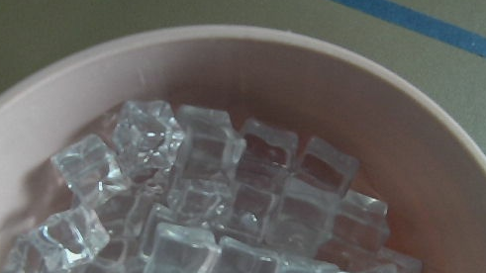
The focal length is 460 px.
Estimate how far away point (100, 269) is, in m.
0.173
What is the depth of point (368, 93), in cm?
14.4
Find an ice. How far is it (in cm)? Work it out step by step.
Position in the image: (87, 166)
Edge pixels: (74, 144), (108, 198)
Span in pixels = sqrt((108 - 74)^2 + (198 - 144)^2) = 64 px
Actual span ≈ 2.3 cm
Depth = focal length * actual span / span in pixels = 460 * 2.3 / 64 = 16.5 cm
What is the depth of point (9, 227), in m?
0.169
